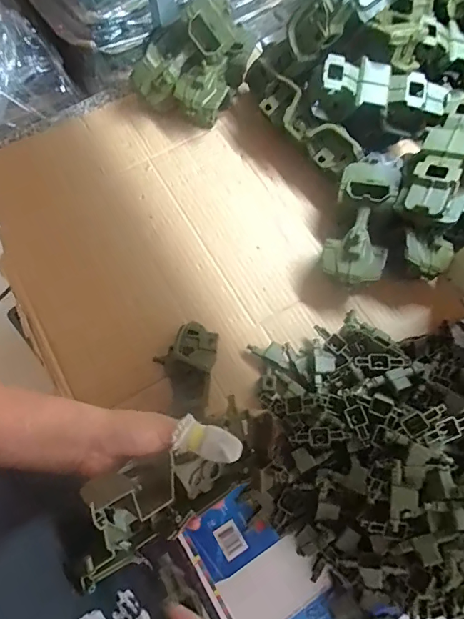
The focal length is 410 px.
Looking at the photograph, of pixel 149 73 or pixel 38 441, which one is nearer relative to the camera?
pixel 38 441

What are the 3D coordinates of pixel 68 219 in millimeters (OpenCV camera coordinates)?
(-245, -136, 623)

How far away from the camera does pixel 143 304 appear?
22.85 inches

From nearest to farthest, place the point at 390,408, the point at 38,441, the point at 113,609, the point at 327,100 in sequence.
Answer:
the point at 113,609 < the point at 38,441 < the point at 390,408 < the point at 327,100

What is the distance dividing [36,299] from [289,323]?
363mm

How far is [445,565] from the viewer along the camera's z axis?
1.319ft

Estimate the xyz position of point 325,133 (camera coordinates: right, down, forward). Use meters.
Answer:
(0.129, -0.243, 0.573)

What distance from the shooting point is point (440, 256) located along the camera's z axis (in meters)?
0.53

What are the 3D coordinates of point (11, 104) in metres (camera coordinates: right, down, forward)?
(-0.620, -0.576, 1.166)

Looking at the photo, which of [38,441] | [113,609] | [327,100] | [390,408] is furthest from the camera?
[327,100]

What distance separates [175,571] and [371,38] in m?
0.65

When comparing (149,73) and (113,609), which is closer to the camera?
(113,609)

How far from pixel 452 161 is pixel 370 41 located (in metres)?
0.21

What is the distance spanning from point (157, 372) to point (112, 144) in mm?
370

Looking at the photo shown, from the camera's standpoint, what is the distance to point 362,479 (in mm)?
427

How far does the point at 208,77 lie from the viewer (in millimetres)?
616

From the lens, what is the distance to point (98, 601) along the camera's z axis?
255 millimetres

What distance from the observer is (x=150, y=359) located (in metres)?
0.55

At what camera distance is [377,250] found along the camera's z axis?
0.52 meters

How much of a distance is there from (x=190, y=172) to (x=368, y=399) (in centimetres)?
41.9

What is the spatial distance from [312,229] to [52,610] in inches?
20.48

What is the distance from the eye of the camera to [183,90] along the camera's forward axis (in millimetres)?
634
